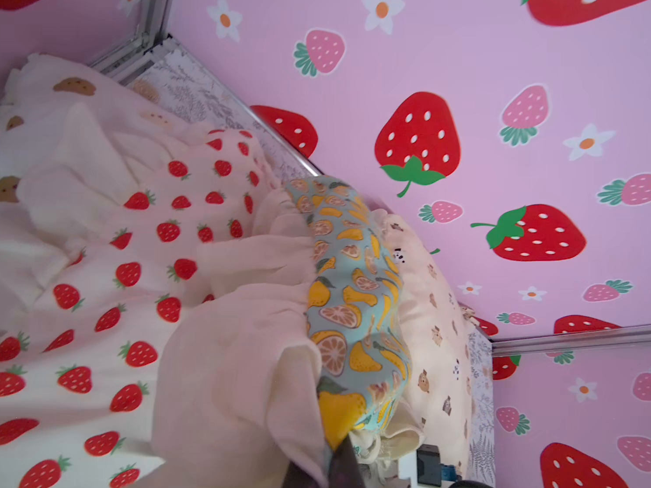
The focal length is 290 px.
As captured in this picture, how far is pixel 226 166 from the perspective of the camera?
37.7 cm

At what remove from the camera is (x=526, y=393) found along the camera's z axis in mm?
823

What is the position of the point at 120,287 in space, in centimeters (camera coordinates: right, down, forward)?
(-17.7, 3.5, 25.3)

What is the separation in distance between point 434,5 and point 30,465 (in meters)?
0.61

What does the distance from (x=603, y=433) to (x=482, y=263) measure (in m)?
0.45

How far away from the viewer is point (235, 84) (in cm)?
60.4

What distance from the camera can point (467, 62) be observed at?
1.476 feet

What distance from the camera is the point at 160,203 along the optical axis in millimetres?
308

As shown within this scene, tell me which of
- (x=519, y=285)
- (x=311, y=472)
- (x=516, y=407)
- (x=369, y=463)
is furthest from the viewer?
(x=516, y=407)

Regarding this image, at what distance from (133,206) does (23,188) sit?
0.08 m

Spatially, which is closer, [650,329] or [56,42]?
[56,42]

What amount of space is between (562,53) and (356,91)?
0.30 meters

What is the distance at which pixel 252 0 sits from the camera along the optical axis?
18.81 inches

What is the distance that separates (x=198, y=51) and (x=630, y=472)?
1200 millimetres

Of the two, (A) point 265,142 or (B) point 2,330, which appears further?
(A) point 265,142

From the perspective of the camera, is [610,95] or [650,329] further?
[650,329]

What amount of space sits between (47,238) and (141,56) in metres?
0.39

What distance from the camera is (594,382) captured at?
28.57 inches

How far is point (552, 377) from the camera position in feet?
2.62

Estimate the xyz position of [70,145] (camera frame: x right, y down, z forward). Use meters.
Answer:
(-0.241, -0.087, 0.281)

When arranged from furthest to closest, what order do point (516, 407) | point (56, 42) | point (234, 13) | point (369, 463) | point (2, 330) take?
1. point (516, 407)
2. point (234, 13)
3. point (56, 42)
4. point (369, 463)
5. point (2, 330)

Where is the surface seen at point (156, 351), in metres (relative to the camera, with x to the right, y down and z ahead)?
(-0.146, 0.087, 0.251)

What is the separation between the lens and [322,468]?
71mm
